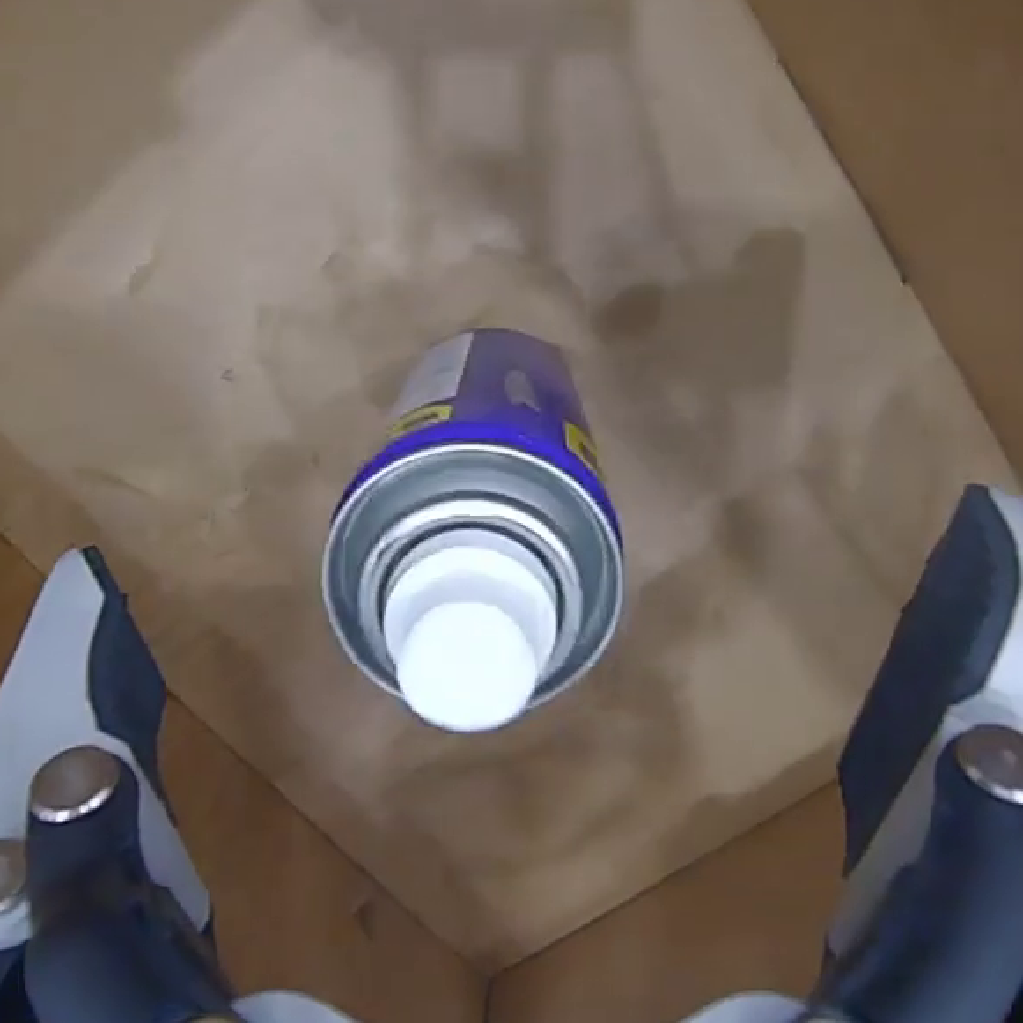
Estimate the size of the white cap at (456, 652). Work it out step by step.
Real span: about 2.4 cm
Opposite edges: (426, 719), (508, 537)
Apparent span = sqrt((508 - 426)^2 + (719 - 537)^2) = 200 px
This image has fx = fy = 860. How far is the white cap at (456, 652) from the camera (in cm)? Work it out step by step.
Depth = focal length * real span / apparent span = 860 * 2.4 / 200 = 10.3 cm
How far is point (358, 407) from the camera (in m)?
0.214
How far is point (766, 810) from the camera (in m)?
0.253
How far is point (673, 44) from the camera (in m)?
0.190
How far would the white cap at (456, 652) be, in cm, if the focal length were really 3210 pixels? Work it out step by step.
Depth = focal length * real span / apparent span = 3210 * 2.4 / 200 = 38.5 cm
